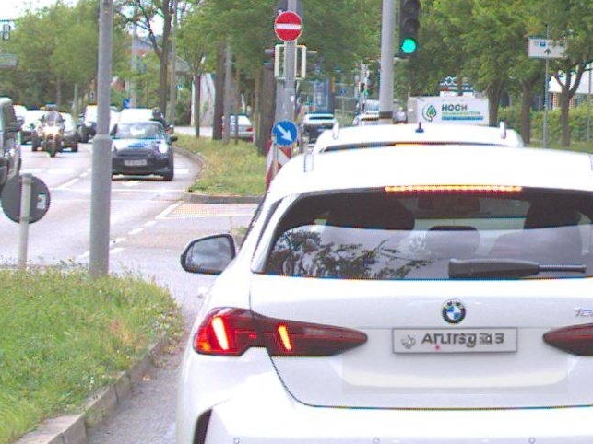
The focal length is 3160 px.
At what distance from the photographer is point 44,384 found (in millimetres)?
15851

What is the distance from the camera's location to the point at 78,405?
1542 centimetres

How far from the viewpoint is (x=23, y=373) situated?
16001mm

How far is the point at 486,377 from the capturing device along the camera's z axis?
9817 millimetres

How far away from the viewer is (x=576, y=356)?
976cm

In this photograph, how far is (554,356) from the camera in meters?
9.79

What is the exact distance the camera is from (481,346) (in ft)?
32.0

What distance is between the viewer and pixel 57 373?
53.0ft

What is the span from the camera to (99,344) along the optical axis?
17993 millimetres
